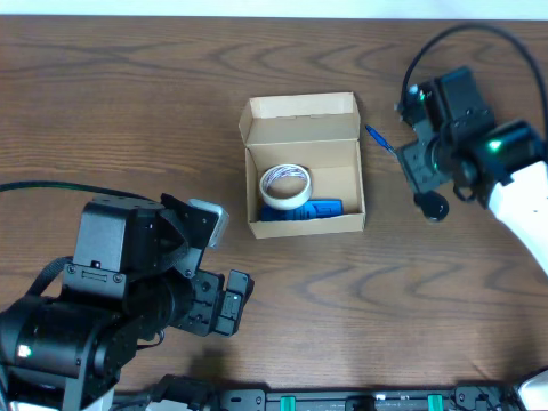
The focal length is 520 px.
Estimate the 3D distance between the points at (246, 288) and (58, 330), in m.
0.206
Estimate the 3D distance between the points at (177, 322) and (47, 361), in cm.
18.3
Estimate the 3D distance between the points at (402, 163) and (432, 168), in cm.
4.7
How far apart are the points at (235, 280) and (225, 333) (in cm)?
5.6
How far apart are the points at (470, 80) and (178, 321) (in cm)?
39.6
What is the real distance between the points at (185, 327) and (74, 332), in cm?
17.9
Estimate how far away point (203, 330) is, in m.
0.522
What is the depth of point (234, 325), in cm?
53.6
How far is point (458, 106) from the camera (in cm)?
56.0
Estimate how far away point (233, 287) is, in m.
0.541
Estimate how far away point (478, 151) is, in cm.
51.3
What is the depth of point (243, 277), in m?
0.538
